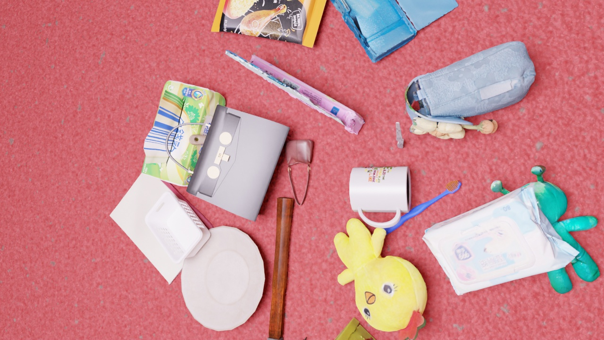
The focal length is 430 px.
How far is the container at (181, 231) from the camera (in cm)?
83.2
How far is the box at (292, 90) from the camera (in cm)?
73.5
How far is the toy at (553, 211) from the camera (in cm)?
63.3
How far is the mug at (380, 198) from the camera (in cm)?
70.7
